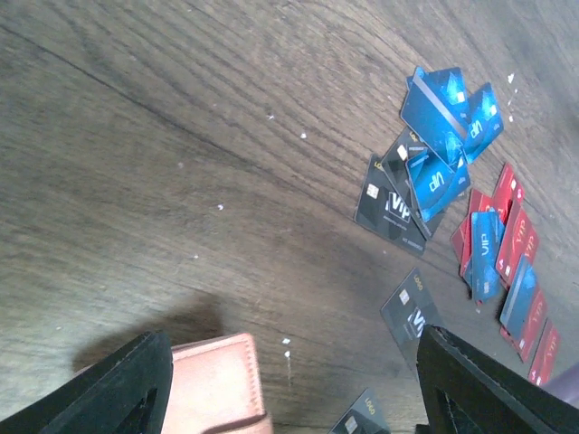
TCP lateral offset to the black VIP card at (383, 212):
6.7 cm to the right
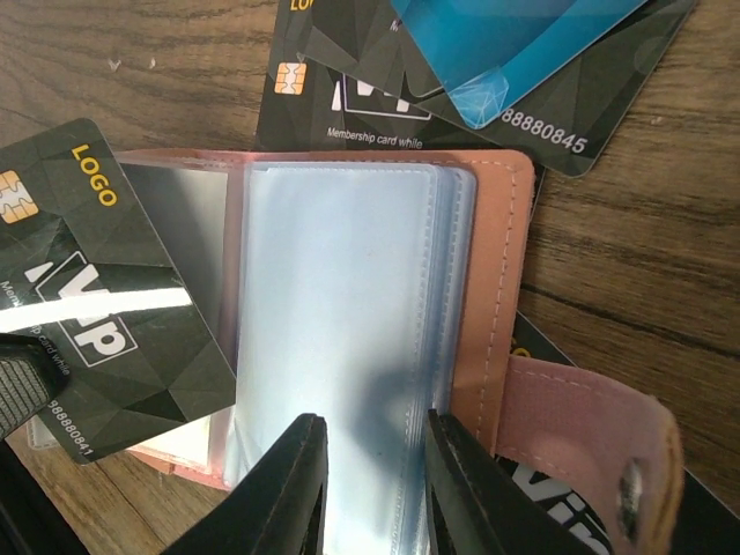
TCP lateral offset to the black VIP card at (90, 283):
7.4 cm to the left
